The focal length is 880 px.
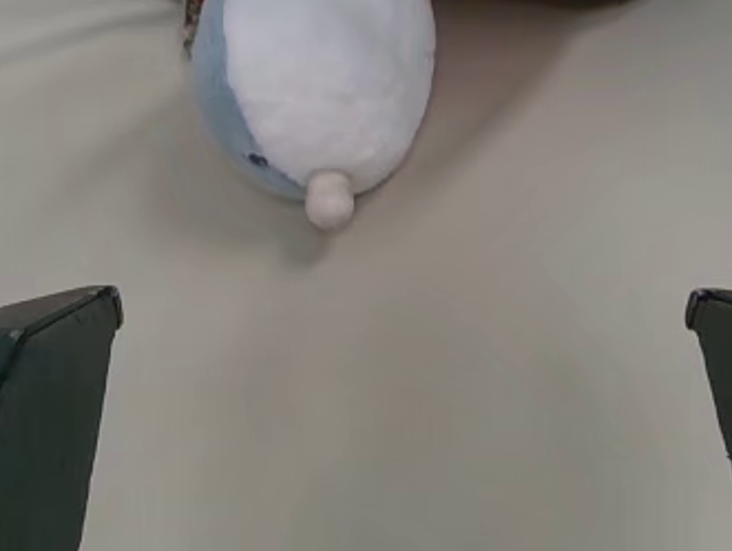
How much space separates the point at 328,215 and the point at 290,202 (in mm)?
28

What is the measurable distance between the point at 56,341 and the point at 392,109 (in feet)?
0.55

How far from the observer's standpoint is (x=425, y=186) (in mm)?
253

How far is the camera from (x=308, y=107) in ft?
0.73

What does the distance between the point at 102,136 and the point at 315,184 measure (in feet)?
0.35

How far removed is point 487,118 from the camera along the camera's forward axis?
0.26 m

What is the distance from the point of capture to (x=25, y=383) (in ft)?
0.23

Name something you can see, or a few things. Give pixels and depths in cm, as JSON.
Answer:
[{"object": "small white wad", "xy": [317, 52], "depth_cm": 22.0}]

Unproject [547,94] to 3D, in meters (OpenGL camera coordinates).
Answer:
(0.054, 0.054, -0.261)

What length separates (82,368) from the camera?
90 millimetres

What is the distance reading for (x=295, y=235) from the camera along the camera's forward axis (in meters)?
0.26

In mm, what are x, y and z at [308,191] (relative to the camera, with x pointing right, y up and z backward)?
(-16, 23, -237)

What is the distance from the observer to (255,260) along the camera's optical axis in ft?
0.84

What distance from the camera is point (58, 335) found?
81 millimetres
